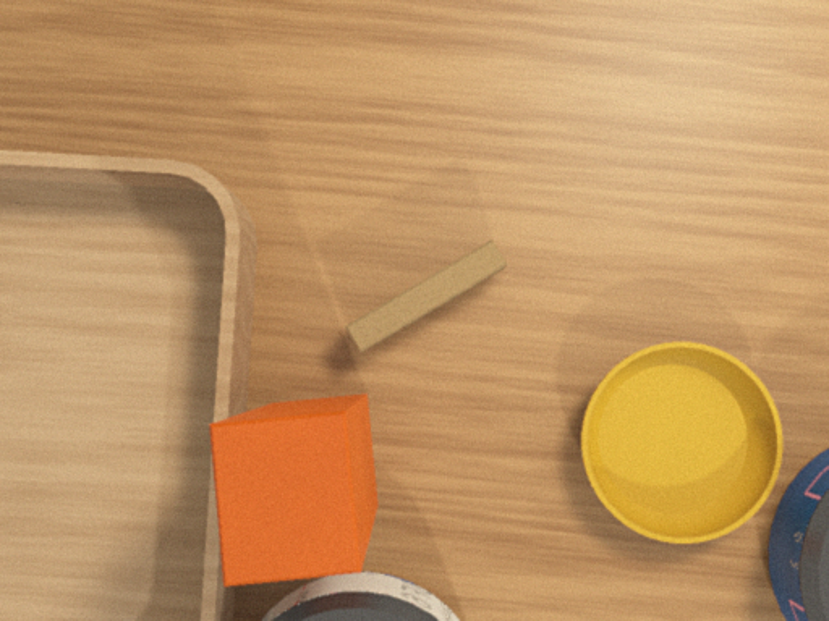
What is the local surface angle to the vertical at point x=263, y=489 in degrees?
~90°
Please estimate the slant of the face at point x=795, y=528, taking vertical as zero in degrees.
~0°
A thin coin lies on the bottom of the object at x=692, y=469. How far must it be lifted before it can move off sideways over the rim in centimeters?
~1.1 centimeters
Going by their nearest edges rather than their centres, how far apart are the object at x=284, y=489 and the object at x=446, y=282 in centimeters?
~1.4 centimeters
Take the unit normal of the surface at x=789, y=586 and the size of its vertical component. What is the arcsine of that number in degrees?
~0°
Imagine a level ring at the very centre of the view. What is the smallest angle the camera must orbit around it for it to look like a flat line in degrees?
~87°
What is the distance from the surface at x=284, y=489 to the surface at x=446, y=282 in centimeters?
~10.7 centimeters
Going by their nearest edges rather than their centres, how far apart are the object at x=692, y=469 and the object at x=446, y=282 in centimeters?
~4.9 centimeters
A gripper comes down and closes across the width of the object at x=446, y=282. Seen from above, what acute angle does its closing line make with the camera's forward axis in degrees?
~31°
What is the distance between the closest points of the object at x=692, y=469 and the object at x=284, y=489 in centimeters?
~6.9 centimeters
